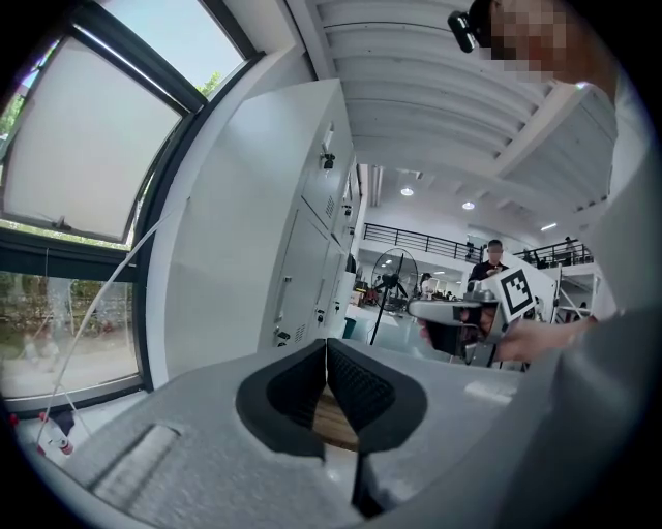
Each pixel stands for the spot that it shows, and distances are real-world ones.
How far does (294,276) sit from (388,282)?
1713mm

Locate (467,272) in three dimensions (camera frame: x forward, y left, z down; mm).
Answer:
(4942, -5398, 399)

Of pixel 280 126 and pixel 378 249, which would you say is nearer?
pixel 280 126

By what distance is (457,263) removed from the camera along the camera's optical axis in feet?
16.58

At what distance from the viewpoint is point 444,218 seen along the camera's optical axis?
513.4cm

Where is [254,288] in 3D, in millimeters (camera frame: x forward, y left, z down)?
(290, 147, 53)

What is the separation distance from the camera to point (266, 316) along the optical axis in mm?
290

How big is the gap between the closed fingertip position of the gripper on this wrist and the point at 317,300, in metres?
0.50

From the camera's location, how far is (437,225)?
5269mm

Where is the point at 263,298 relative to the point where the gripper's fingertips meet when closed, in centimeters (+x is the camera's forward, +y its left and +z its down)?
(17.3, 13.5, 1.6)

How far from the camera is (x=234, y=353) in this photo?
11.29 inches

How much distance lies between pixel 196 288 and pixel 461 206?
708.7 centimetres

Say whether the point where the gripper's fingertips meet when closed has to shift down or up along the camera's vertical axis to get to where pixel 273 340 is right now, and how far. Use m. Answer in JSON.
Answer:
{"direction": "down", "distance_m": 0.126}

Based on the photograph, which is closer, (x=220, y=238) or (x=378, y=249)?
(x=220, y=238)

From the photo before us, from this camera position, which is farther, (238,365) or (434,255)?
(434,255)

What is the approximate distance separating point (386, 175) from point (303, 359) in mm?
6227

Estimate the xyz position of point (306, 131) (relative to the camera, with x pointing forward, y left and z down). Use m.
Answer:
(0.310, 0.054, -0.316)

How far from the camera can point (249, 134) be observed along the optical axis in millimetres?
363

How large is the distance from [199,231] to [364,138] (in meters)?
2.03

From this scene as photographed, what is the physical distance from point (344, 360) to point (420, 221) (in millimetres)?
6700

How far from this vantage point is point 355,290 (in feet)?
17.57

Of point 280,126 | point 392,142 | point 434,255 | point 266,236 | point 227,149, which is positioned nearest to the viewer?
point 266,236

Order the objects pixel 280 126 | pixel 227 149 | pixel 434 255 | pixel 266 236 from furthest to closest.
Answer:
pixel 434 255 > pixel 227 149 > pixel 280 126 > pixel 266 236

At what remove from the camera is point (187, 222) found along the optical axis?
15.02 inches

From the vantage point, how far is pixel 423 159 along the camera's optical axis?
1.37 m

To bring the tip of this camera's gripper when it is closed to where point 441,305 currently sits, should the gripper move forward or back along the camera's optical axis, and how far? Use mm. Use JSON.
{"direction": "forward", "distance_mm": 81}

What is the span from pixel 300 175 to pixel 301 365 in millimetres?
329
